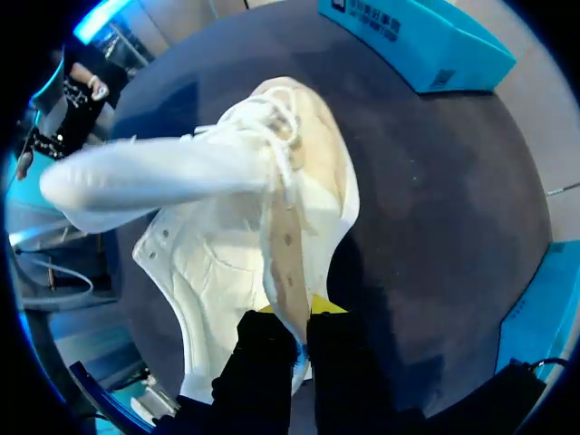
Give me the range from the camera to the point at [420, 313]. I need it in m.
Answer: 0.177 meters
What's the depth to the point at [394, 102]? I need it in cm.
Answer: 20.5 centimeters
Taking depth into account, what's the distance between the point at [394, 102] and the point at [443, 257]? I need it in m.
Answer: 0.214 meters
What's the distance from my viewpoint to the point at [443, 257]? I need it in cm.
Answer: 18.0 centimeters
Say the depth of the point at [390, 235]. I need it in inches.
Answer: 7.5 inches
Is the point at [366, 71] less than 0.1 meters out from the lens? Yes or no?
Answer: no
